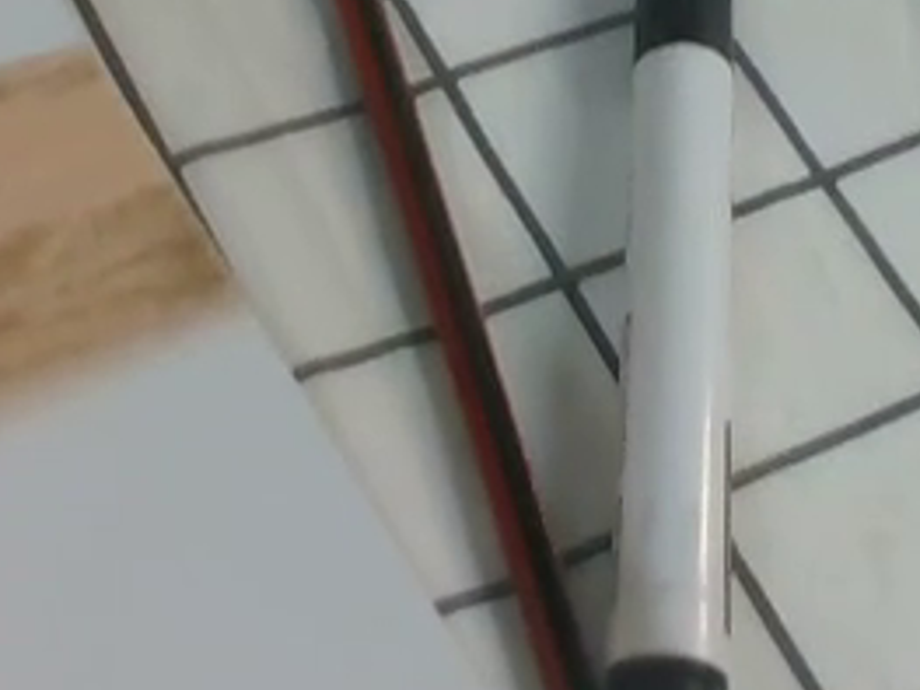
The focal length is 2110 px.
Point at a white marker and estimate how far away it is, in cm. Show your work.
Location: (669, 618)
Edge pixels: (632, 307), (730, 308)
Size in the image = √((730 - 632)² + (308 - 307)²) = 98 px
Real size ≈ 1.4 cm
Depth = focal length × real size / size in the image = 2110 × 1.4 / 98 = 30.1 cm
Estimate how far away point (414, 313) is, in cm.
31.3
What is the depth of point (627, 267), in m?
0.32
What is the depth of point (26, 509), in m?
0.24
